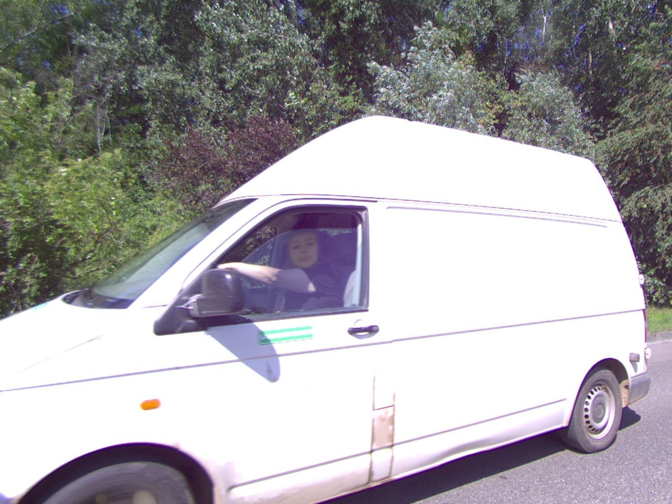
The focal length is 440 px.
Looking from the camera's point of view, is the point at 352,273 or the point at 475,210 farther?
the point at 475,210

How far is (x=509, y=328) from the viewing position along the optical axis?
115 inches

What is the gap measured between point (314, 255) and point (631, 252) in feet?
10.1

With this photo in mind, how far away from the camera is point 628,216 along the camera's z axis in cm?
392

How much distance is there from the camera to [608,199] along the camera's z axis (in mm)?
3811

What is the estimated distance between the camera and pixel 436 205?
109 inches

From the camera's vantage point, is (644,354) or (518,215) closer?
(518,215)

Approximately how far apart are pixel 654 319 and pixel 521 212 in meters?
1.84

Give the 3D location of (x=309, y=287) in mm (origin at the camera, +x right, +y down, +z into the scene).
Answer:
(-140, 180, 2312)

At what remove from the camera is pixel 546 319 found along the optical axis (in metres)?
3.09

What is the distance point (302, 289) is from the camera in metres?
2.31

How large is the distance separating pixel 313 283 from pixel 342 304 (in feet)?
0.62

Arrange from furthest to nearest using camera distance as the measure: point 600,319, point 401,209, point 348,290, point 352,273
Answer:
point 600,319 → point 401,209 → point 352,273 → point 348,290

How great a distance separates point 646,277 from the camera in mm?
3871

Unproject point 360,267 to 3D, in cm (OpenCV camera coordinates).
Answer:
(16, 10, 288)

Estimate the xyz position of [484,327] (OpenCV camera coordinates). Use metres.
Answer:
(0.97, 0.47, 2.82)

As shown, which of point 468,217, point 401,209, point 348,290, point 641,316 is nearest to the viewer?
point 348,290

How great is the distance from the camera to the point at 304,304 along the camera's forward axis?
2.28 m

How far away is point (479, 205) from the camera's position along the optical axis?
3.00 metres

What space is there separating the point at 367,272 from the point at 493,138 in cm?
156

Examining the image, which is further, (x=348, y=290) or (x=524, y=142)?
(x=524, y=142)

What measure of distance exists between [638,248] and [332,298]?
3284 millimetres

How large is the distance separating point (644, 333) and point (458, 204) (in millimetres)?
2302
